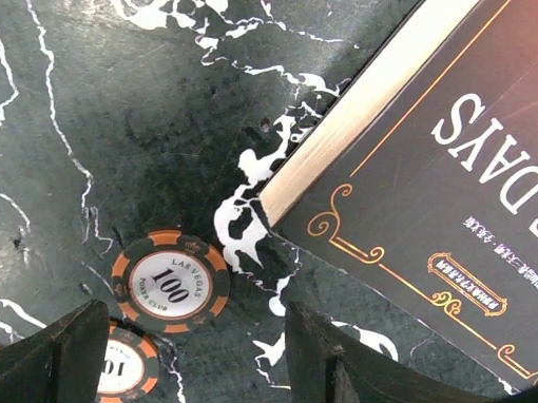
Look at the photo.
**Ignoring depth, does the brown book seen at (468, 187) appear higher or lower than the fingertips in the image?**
In the image, the brown book seen at (468, 187) appears higher than the fingertips.

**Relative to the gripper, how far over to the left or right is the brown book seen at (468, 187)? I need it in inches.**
That's 3.1 in to the right.

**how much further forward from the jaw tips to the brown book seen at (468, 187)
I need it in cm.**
Around 1.3 cm forward.

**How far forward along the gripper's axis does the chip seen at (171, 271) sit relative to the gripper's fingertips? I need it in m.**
Estimated 0.013 m.

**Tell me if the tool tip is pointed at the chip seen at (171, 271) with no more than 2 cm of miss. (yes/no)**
yes

